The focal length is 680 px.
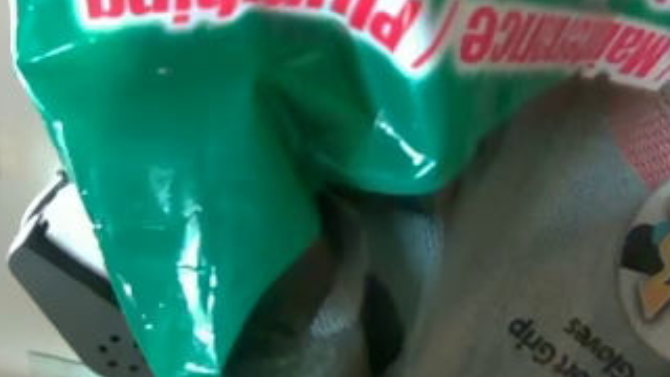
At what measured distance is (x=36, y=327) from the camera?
3.160 m

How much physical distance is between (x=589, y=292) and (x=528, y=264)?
0.013 metres

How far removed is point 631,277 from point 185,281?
77mm

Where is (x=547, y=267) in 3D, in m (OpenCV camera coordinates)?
(0.034, 0.013, 0.110)

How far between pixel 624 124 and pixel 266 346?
0.068 m

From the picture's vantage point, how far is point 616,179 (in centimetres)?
11.1

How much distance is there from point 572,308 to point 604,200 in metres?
0.019

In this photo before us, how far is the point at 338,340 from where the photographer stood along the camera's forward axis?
81 millimetres

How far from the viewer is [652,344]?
0.116 metres

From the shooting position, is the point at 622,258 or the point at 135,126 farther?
the point at 622,258

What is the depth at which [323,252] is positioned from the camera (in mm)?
82

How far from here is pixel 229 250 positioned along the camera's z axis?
0.075 m

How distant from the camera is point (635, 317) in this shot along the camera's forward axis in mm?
116

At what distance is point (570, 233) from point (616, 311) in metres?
0.017

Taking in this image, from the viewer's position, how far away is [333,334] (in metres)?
0.081

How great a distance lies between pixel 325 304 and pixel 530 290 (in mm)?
43

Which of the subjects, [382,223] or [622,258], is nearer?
[382,223]

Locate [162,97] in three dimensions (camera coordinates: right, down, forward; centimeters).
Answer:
(-1.9, -1.0, 7.4)

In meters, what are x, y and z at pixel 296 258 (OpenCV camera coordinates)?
(-0.005, 0.008, 0.079)

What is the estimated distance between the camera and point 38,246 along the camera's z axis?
0.371 meters
